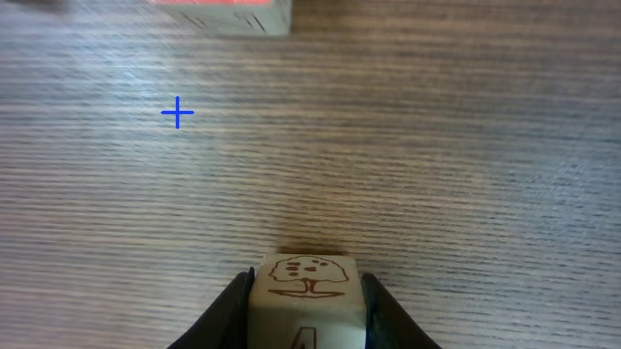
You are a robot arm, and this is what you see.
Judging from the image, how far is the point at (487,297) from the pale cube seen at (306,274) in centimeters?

6.7 cm

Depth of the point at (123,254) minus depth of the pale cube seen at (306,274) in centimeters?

2.4 cm

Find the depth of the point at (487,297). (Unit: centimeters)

10.9 cm

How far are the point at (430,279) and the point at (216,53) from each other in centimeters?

10.5 cm

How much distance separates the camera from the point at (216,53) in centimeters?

10.1 cm

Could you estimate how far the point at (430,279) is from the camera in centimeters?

10.9 cm

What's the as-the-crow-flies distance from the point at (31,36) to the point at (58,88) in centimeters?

1.8 cm

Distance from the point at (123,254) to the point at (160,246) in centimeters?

1.5 cm

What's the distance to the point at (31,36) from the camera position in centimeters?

10.4 cm

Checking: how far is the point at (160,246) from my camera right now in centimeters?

11.5 cm

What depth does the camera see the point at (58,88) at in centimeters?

10.6 cm

